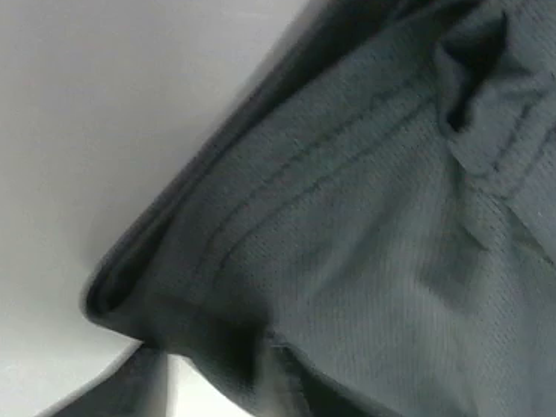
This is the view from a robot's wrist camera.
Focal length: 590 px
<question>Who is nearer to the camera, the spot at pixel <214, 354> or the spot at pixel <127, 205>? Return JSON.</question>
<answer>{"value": "spot at pixel <127, 205>"}</answer>
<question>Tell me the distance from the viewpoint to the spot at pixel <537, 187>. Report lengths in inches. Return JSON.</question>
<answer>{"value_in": 6}</answer>
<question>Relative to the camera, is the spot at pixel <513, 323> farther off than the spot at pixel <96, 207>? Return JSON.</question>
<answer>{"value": true}</answer>
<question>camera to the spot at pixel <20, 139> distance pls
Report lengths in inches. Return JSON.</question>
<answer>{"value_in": 4}</answer>
